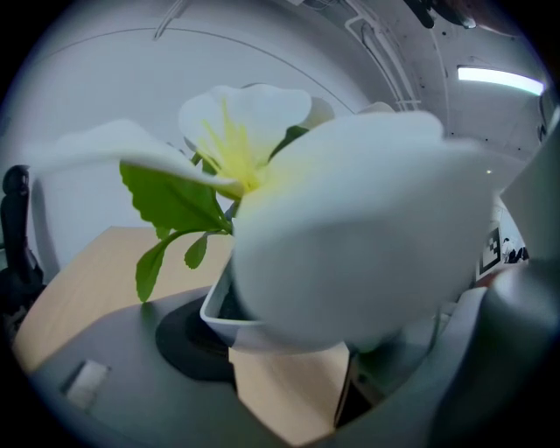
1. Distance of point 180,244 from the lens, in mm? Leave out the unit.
518
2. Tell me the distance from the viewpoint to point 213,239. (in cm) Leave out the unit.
64.6
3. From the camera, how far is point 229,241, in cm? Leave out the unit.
65.3
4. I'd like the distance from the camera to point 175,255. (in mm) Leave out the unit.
442
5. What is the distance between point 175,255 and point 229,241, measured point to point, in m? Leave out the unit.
0.267
